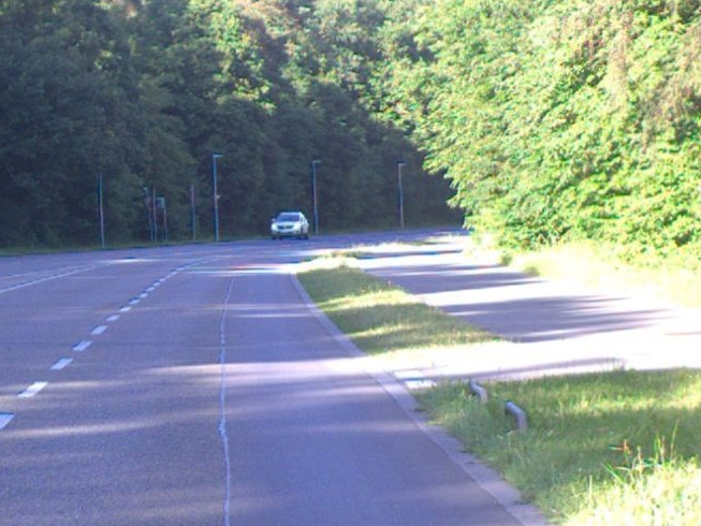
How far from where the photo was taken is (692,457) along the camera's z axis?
913 inches

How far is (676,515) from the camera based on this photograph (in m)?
18.4

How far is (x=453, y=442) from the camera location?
1052 inches

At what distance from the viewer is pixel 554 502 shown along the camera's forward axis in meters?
20.7

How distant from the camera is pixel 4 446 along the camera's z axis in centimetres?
2555

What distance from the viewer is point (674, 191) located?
72024 millimetres

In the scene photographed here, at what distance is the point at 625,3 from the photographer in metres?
64.0

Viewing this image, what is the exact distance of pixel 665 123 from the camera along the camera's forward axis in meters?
76.8
